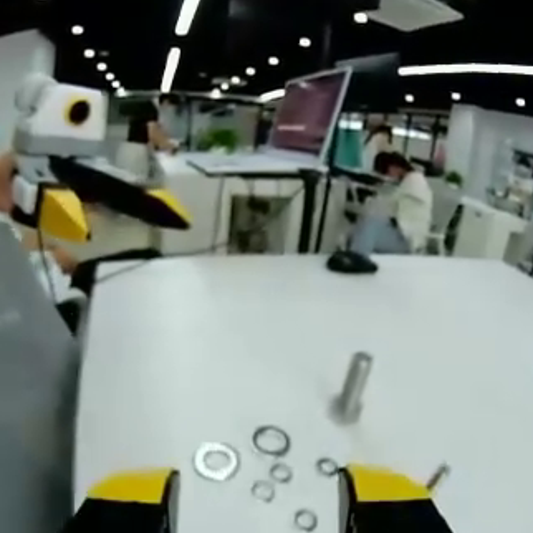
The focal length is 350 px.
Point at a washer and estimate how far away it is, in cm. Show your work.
Position in the image: (214, 459)
Opposite edges: (192, 461), (239, 461)
Apparent span = 239 - 192 = 47 px
Real span ≈ 3.6 cm
Distance from the camera = focal length × real span / apparent span = 350 × 3.6 / 47 = 26.8 cm
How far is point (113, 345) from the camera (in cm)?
37.8
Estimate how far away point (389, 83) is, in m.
1.65
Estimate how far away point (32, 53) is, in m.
2.47
